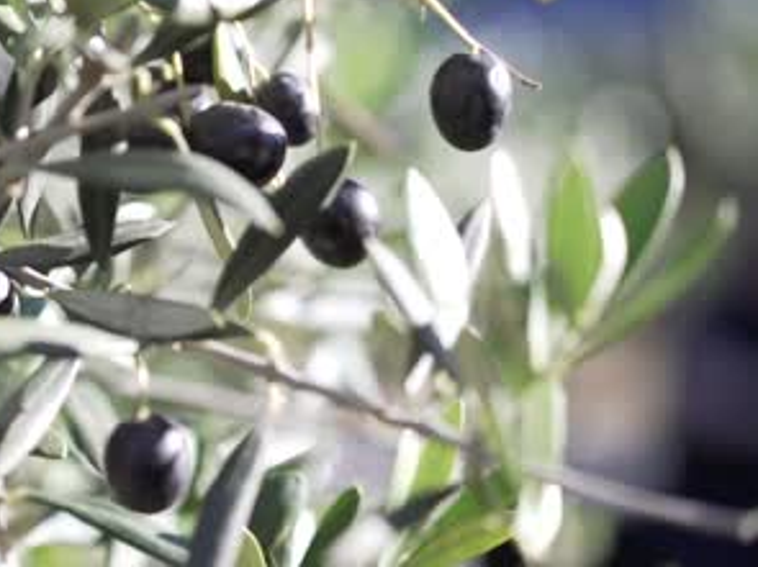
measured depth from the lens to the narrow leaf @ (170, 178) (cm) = 65.6
